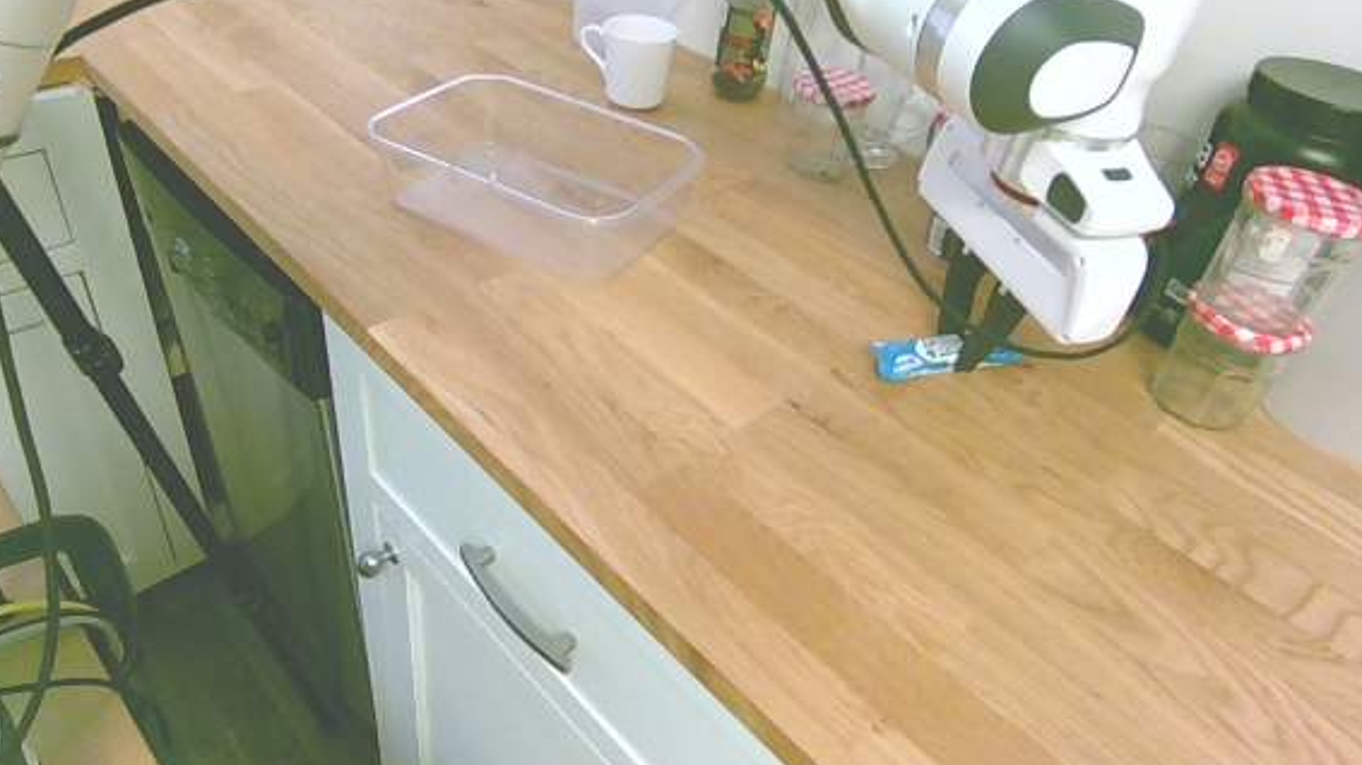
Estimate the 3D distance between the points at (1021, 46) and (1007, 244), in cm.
19.7
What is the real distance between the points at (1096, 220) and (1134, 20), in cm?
11.6
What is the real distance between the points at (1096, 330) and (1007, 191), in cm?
10.8
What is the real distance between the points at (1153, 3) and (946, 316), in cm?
27.9
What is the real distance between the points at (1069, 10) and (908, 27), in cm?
8.7
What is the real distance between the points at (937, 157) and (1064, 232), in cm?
15.2
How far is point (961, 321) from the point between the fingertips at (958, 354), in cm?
2.7
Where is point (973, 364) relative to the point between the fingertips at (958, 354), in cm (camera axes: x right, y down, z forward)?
0.0, 0.7, -3.3
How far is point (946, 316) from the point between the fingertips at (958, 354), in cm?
3.4
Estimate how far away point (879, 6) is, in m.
0.550
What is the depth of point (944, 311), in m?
0.735
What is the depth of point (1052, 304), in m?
0.613
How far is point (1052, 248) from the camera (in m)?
0.612
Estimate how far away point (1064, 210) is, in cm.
57.6
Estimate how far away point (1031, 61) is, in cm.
48.4
